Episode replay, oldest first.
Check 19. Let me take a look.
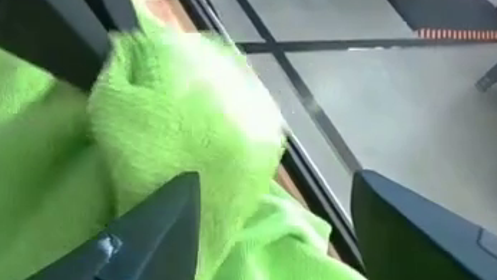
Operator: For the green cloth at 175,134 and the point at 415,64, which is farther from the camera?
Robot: point at 415,64
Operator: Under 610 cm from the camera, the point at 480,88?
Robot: Yes.
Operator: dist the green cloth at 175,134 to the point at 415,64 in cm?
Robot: 271
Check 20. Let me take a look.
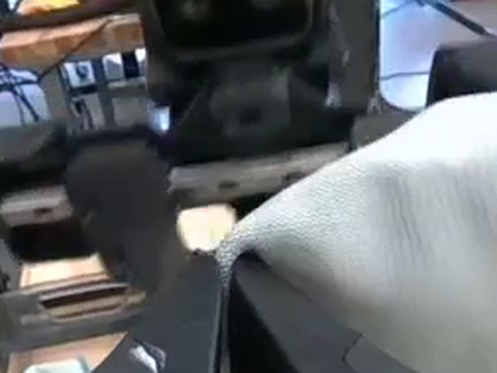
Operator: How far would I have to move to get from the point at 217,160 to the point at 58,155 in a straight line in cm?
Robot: 5
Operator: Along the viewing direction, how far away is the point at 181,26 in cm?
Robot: 17
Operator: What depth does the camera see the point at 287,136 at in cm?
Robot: 19
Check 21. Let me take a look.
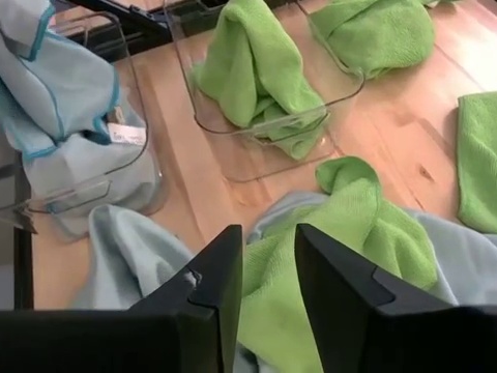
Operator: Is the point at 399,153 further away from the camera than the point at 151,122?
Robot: No.
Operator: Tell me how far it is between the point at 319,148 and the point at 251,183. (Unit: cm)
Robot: 9
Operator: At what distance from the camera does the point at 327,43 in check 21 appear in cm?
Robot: 49
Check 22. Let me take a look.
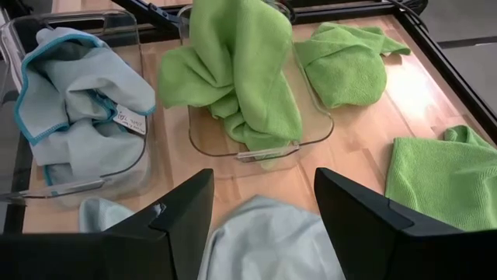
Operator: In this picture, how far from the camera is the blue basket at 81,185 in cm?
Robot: 25
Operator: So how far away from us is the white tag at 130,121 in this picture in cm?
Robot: 35
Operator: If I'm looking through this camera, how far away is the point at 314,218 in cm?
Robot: 33
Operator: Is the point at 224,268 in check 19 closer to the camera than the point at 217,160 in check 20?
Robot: No.
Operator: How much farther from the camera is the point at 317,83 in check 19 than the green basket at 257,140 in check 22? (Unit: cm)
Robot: 174
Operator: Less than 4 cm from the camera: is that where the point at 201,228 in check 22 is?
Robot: No.
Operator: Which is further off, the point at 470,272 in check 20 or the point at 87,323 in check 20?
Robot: point at 87,323 in check 20
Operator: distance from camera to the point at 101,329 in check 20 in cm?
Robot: 58
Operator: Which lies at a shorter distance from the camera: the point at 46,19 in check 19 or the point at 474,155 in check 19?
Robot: point at 46,19 in check 19
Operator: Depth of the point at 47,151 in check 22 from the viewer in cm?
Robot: 31
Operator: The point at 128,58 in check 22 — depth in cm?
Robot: 45
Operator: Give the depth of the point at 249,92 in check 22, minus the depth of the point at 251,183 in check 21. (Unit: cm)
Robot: -9
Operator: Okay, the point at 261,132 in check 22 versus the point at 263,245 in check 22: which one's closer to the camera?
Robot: point at 263,245 in check 22
